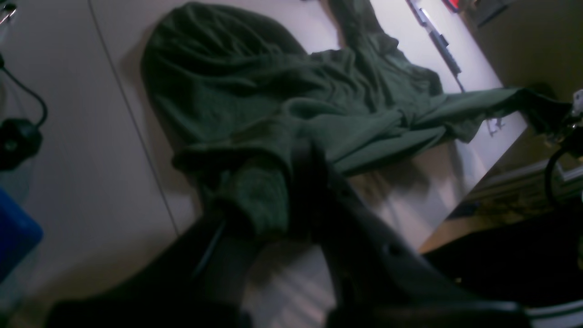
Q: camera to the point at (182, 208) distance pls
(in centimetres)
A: 19.1 centimeters
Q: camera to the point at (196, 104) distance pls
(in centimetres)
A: 22.1 centimeters
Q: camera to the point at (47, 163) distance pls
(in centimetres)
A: 15.7 centimeters
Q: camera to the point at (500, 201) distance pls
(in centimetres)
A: 81.2 centimeters
